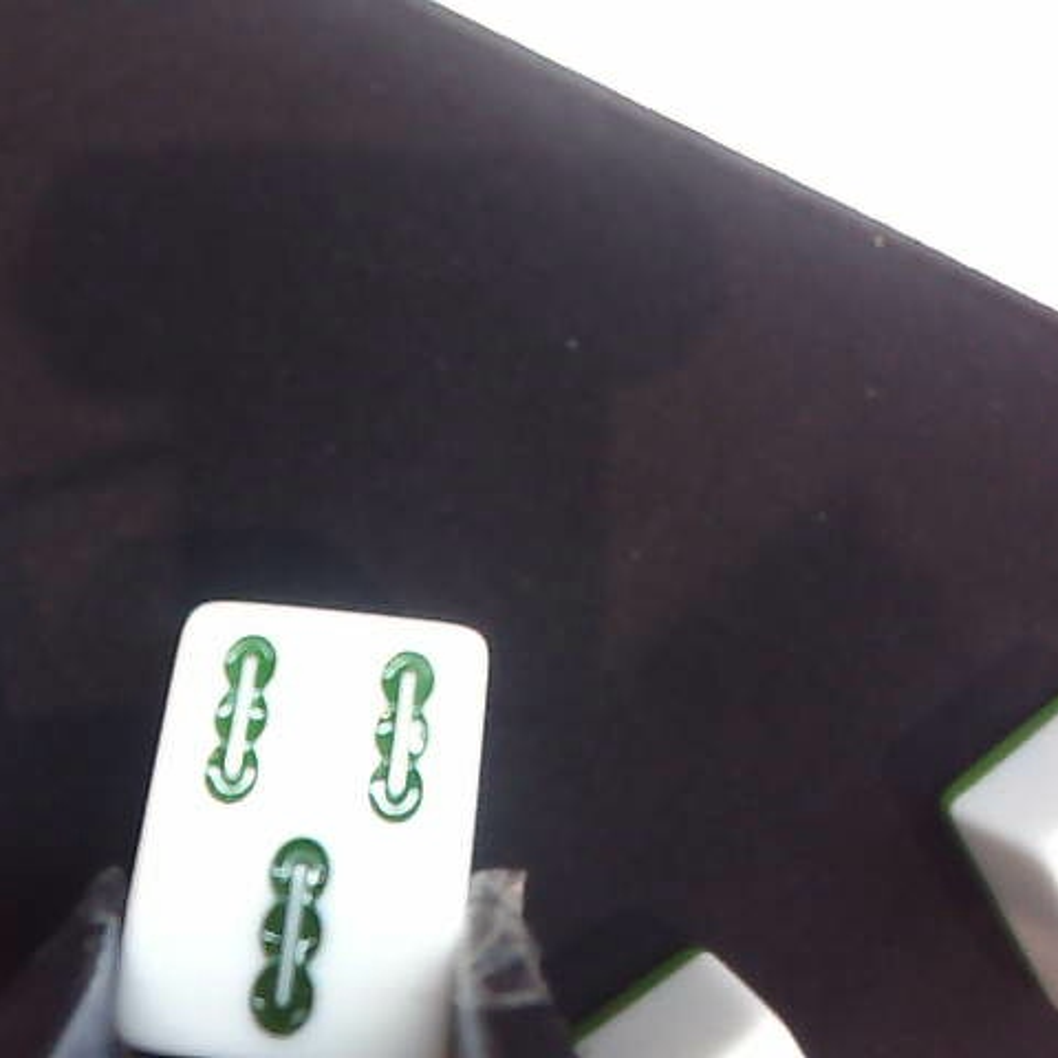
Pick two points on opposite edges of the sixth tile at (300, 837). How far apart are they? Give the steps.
Physical size ≈ 3.2 cm
Edge pixels: (143, 821), (470, 855)
Size in pixels = √((470 − 143)² + (855 − 821)²) = 329 px
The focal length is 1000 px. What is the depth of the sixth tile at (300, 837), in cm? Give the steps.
Depth = focal length × physical size ÷ size in pixels = 1000 × 3.2 ÷ 329 = 9.7 cm
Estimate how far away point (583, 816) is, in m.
0.141
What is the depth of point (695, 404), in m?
0.138
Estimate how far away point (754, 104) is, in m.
0.138
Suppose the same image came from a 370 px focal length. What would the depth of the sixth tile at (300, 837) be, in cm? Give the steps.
Depth = focal length × physical size ÷ size in pixels = 370 × 3.2 ÷ 329 = 3.6 cm
